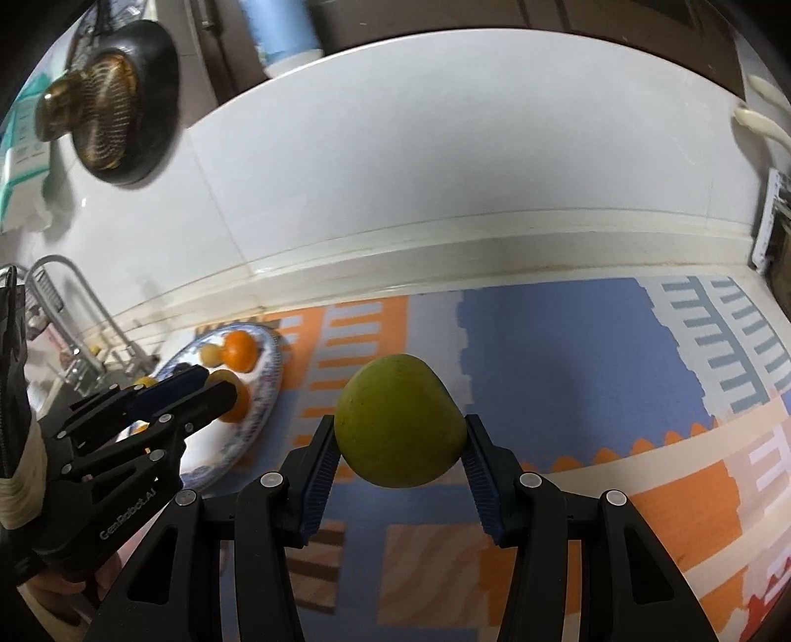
Pushing the large green fruit located at column 399, row 426 in a straight line until it touches the yellow fruit located at column 210, row 353: which way does the large green fruit located at column 399, row 426 travel in the camera's view, right or left?
left
Were the large green fruit located at column 399, row 426 and the yellow fruit located at column 210, row 353 swapped, would the camera then see the yellow fruit located at column 210, row 353 to the right or left of the large green fruit located at column 399, row 426?
right
